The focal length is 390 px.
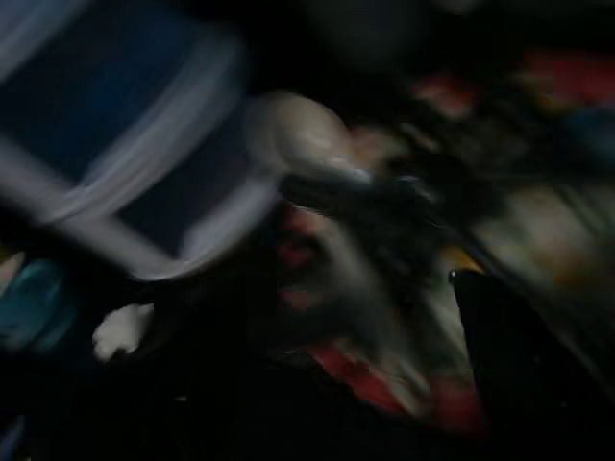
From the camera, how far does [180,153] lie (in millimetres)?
312

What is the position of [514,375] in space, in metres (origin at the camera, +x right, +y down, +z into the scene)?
(0.038, 0.027, 0.072)

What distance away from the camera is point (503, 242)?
189mm

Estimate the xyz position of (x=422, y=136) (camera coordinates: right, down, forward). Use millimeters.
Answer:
(72, -60, 254)

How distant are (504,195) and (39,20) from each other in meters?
0.278

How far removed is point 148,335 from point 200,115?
19.0 centimetres

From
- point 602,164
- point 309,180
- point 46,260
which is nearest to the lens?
point 602,164

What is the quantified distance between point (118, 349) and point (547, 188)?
34.3 cm

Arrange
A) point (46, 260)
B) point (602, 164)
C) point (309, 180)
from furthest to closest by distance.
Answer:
point (46, 260), point (309, 180), point (602, 164)

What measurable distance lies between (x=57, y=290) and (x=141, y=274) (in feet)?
0.371

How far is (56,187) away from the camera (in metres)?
0.272

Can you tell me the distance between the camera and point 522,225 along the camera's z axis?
7.46 inches

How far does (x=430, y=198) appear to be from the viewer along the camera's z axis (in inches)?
8.36

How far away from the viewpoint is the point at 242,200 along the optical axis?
0.343 meters

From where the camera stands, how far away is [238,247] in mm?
339

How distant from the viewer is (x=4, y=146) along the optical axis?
246 millimetres

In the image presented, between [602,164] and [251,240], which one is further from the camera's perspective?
[251,240]

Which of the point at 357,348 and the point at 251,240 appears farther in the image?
the point at 251,240

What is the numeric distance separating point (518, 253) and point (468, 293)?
0.102 meters

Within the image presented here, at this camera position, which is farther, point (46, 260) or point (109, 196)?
point (46, 260)

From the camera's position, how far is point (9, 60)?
0.768ft

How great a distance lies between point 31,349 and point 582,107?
1.740 feet

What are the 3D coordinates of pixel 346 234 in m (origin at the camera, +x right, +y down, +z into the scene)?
(0.020, 0.003, 0.226)
